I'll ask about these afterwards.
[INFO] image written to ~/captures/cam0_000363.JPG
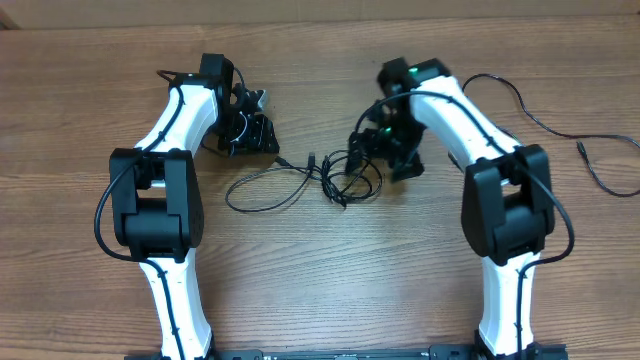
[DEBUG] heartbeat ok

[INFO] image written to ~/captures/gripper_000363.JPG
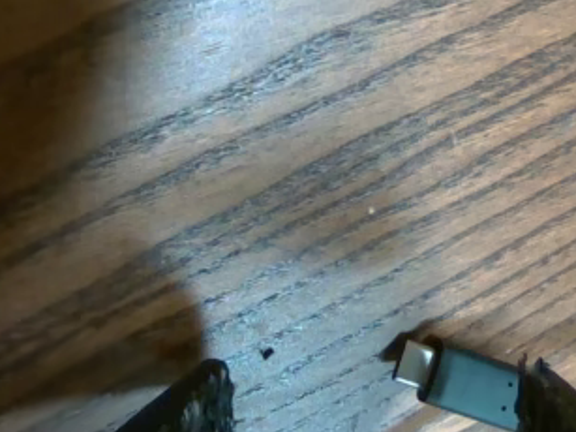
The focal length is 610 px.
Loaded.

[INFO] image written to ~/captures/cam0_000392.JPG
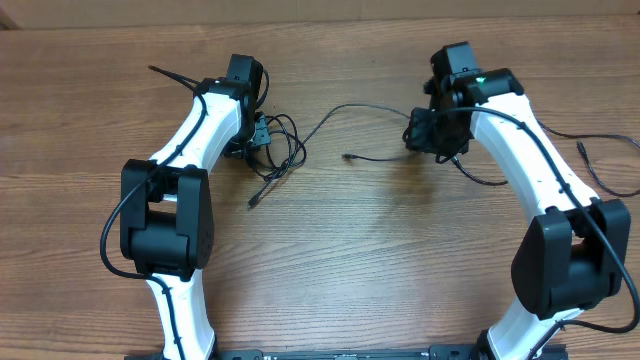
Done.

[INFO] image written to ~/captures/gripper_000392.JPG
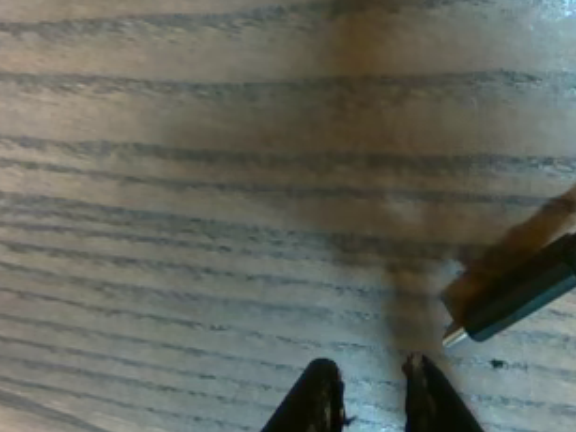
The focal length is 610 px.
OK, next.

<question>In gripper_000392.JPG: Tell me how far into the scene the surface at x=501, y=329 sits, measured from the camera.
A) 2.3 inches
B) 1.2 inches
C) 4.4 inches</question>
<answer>C)</answer>
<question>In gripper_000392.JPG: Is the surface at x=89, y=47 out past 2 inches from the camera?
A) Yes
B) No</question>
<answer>A)</answer>
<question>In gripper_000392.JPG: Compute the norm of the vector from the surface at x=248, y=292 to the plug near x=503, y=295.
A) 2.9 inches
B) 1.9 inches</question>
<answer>B)</answer>
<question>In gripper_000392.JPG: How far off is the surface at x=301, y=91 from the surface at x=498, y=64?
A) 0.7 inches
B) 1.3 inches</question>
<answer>B)</answer>
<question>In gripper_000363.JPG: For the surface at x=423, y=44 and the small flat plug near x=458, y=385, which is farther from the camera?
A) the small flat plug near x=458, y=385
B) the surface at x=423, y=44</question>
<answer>A)</answer>
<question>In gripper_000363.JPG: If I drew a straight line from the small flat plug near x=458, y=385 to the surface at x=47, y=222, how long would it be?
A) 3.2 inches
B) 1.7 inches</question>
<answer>A)</answer>
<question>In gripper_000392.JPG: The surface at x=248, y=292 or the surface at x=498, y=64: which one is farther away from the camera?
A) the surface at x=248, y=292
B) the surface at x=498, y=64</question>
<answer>A)</answer>
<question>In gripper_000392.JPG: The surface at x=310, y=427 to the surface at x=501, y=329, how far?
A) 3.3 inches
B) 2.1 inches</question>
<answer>B)</answer>
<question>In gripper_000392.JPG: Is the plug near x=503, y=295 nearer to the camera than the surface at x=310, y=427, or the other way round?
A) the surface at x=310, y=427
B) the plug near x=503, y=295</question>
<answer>A)</answer>
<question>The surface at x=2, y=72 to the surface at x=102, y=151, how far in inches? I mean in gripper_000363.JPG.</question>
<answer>0.6 inches</answer>
